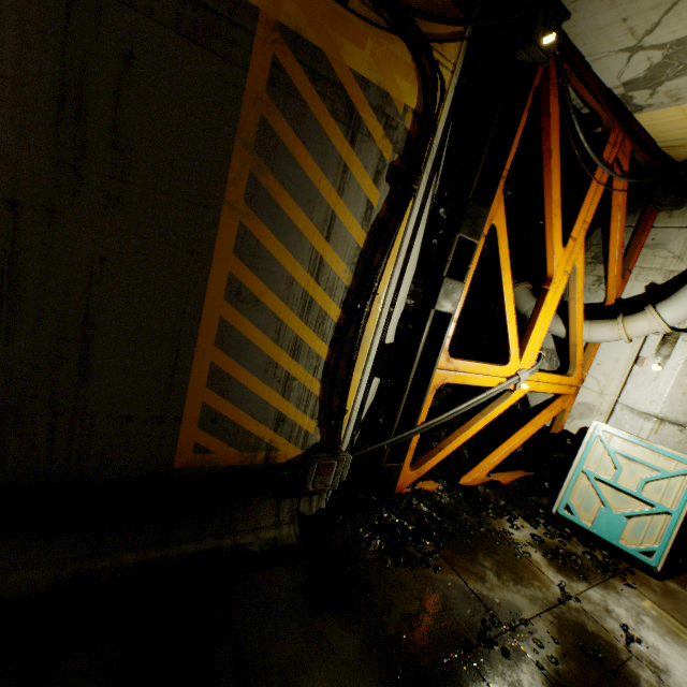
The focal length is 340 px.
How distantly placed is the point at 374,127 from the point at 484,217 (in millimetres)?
2020

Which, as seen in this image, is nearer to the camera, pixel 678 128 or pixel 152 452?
pixel 152 452

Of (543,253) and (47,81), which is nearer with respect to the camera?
(47,81)

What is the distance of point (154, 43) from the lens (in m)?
2.65

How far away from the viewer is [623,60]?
15.2 ft

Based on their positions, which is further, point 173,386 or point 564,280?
point 564,280

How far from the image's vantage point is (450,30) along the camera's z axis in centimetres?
373

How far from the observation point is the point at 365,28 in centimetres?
332

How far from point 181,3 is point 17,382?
3.32 metres

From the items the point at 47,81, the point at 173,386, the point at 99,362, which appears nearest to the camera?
the point at 47,81

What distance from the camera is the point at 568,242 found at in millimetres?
5875

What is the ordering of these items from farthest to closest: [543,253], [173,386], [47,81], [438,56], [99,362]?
[543,253] > [438,56] > [173,386] > [99,362] > [47,81]

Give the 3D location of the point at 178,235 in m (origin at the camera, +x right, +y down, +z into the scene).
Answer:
(-1.50, -0.98, 3.12)

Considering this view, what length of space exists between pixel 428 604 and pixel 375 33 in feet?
20.5

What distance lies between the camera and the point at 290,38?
10.0ft

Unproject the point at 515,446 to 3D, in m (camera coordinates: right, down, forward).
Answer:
(3.58, 2.13, 7.13)

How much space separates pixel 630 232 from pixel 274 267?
7905 millimetres

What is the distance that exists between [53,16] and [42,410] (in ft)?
9.83

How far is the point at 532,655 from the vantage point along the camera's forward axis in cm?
382

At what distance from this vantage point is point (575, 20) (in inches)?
167

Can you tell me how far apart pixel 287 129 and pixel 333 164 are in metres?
0.56

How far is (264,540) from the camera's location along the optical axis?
4309mm

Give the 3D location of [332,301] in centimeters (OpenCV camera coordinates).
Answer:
(-13, -50, 405)
